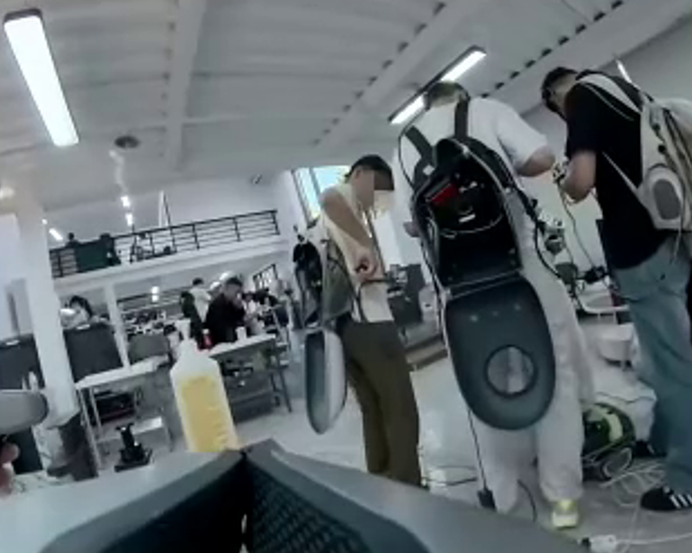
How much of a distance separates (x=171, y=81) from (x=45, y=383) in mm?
2854

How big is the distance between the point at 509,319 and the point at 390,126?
359.3 cm

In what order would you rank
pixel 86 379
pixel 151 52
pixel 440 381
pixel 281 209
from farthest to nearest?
1. pixel 281 209
2. pixel 440 381
3. pixel 86 379
4. pixel 151 52

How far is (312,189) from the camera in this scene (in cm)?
445.8

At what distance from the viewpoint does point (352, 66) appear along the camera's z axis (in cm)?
284.3

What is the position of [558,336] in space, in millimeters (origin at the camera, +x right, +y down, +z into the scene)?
(682, 184, 1039)

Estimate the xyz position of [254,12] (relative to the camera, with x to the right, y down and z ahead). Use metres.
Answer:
(-0.507, -1.758, 1.851)

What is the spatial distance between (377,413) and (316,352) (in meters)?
0.404

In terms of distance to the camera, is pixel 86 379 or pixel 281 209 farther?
pixel 281 209

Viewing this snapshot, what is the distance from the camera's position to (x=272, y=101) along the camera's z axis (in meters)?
2.998

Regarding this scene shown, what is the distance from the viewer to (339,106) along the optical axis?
349.6 cm

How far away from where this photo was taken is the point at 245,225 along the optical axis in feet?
13.248

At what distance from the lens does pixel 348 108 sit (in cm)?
358.2

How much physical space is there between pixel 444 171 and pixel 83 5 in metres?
2.066

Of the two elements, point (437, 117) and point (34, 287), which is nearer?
point (437, 117)

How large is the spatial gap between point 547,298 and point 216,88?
2765mm

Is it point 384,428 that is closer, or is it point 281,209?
point 384,428

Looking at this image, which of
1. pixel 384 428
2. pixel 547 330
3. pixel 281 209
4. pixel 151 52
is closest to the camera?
pixel 547 330

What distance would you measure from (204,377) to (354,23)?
108.21 inches

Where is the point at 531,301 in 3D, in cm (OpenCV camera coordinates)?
(57.8, 7.2, 103.7)

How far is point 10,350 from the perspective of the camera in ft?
7.064

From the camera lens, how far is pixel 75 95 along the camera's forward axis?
1.795 meters

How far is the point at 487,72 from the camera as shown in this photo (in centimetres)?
349.5
